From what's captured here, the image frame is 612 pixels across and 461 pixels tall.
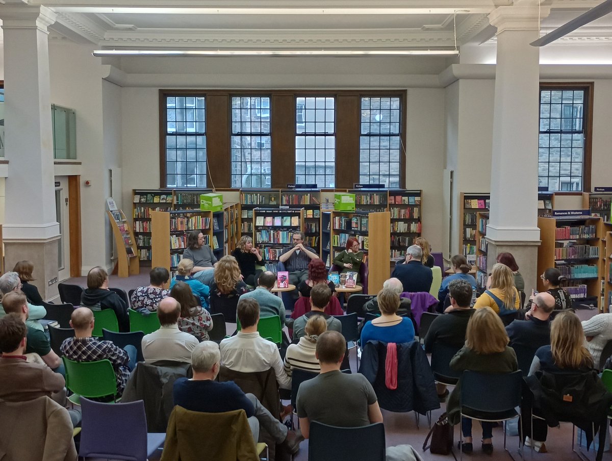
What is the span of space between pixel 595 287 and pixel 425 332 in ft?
17.9

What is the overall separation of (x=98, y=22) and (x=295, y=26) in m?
3.94

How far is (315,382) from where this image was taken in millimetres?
3584

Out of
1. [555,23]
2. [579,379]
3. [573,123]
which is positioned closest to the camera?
[579,379]

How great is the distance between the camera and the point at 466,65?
13.0 m

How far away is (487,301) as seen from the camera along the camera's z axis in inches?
233

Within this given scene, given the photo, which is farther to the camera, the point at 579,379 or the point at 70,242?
the point at 70,242

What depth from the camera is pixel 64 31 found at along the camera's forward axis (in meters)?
11.2

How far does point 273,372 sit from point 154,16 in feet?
31.9

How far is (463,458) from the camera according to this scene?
4520 mm

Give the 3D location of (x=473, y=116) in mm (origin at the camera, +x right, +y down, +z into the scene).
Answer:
(3603, -2459, 13375)

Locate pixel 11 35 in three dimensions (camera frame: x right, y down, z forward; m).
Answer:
(-4.47, -2.96, 9.41)

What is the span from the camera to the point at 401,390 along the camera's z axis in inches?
190

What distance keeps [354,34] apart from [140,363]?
10796 millimetres

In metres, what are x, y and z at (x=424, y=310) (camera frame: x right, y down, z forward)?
(1.31, 0.89, 6.89)

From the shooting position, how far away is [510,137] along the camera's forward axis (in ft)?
30.6

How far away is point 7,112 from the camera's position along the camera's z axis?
9500mm

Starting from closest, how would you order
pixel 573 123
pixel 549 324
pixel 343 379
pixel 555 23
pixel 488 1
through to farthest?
1. pixel 343 379
2. pixel 549 324
3. pixel 488 1
4. pixel 555 23
5. pixel 573 123

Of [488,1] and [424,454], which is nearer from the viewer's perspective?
[424,454]

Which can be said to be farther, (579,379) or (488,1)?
(488,1)

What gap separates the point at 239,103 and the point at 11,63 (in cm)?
625

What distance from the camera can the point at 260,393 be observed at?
13.9ft

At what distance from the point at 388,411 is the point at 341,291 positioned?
2700 millimetres
